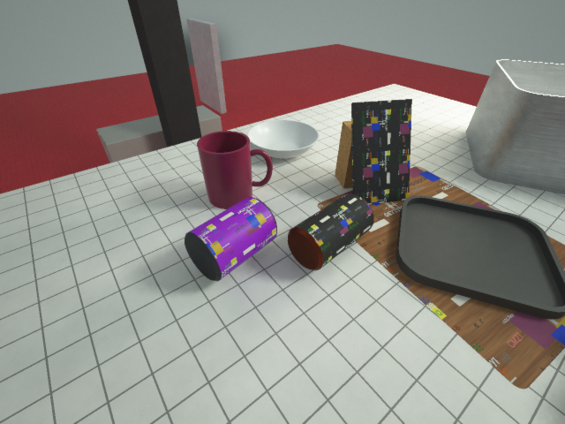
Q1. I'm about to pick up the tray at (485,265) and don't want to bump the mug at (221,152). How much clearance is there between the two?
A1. 0.228 m.

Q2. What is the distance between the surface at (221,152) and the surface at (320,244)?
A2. 0.267 m.

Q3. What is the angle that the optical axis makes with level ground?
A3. 39 deg.

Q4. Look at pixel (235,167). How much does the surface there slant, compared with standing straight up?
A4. 0 deg.

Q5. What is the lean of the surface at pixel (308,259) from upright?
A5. 0 deg.

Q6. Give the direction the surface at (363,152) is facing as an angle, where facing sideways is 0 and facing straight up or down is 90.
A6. 25 deg.

